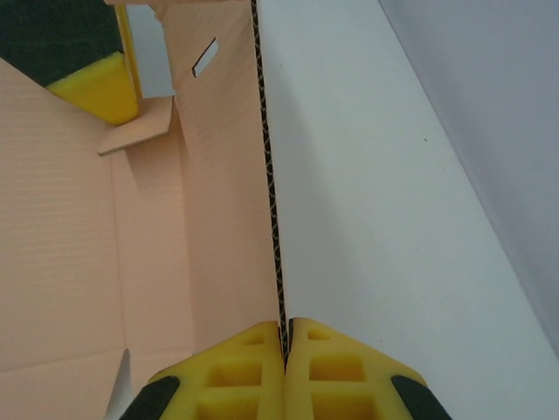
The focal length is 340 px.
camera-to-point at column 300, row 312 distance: 27.3 centimetres
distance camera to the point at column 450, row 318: 34.3 centimetres
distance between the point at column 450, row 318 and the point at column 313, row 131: 23.6 centimetres
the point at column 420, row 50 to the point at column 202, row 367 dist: 55.2 centimetres
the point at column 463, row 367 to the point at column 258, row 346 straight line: 33.2 centimetres
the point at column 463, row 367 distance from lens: 32.6 centimetres
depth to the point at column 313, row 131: 35.7 centimetres
